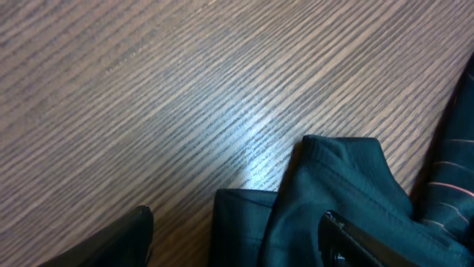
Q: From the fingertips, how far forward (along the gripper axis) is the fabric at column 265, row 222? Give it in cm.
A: 1.5 centimetres
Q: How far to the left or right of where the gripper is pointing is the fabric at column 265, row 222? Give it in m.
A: right 0.014 metres
